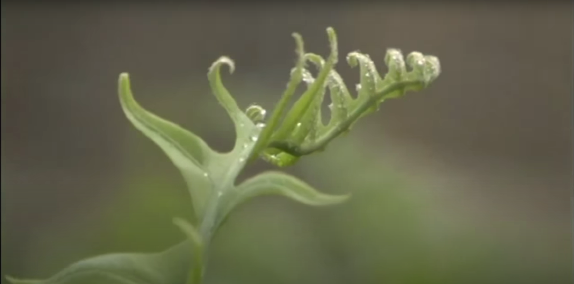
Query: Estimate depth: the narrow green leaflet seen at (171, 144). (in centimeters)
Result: Looking through the camera, the narrow green leaflet seen at (171, 144) is about 22.7 centimeters away.
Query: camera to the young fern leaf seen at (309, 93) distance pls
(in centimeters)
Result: From the viewpoint of this photo, the young fern leaf seen at (309, 93) is 21.6 centimeters away.
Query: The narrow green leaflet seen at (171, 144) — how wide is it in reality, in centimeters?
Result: The true width of the narrow green leaflet seen at (171, 144) is 0.6 centimeters.
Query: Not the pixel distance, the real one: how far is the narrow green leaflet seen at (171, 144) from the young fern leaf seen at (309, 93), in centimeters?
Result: The distance from the narrow green leaflet seen at (171, 144) to the young fern leaf seen at (309, 93) is 3.2 centimeters.
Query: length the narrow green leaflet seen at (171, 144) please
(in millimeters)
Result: At full length, the narrow green leaflet seen at (171, 144) measures close to 30 millimeters.
